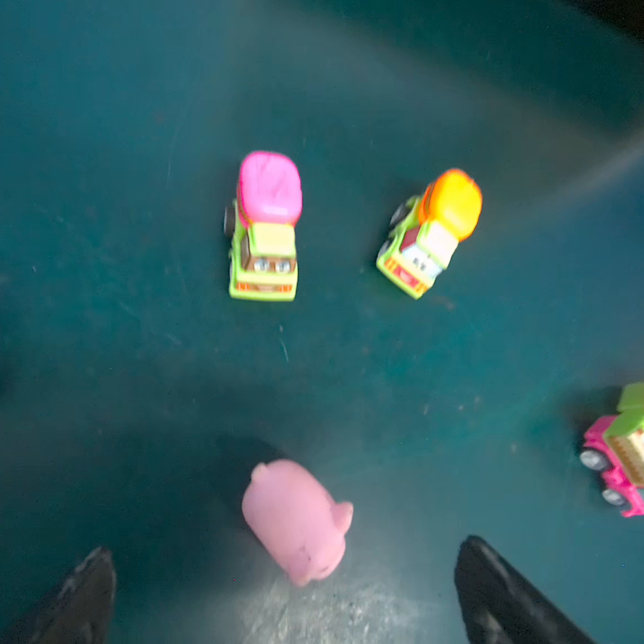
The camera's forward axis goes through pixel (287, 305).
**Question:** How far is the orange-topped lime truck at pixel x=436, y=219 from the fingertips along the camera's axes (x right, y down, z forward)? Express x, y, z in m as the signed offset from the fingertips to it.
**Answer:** [0.072, -0.105, 0.078]

